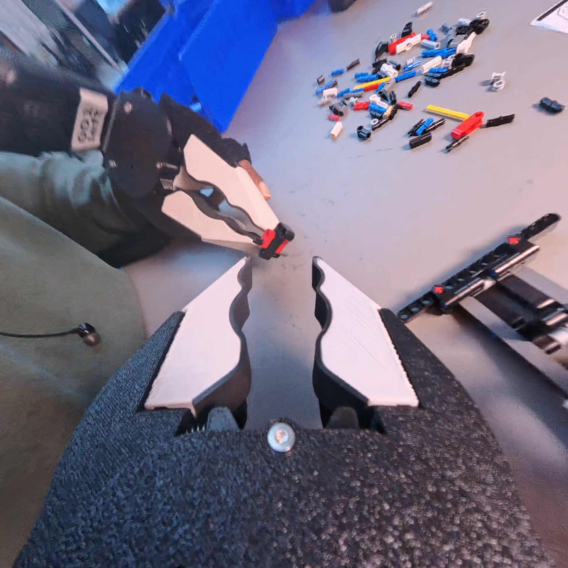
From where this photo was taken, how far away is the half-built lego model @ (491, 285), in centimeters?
14 centimeters or so.
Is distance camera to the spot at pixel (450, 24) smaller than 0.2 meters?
No.
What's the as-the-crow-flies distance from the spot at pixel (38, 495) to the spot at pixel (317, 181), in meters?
I'd say 0.32 meters.
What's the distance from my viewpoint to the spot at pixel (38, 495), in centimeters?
Looks like 15 centimeters.
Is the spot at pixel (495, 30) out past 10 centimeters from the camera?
Yes.
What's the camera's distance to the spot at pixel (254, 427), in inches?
It's 7 inches away.
